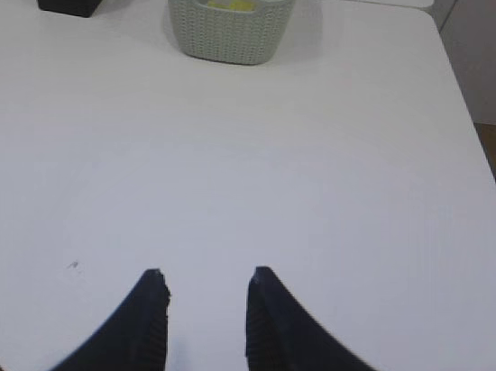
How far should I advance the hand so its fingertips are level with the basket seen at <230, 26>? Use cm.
I'd say 44 centimetres.
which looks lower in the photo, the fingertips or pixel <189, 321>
In the photo, pixel <189, 321> appears lower than the fingertips.
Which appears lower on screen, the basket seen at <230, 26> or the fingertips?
The fingertips are lower in the photo.
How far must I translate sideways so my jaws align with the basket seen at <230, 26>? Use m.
Should be 0.04 metres to the right.
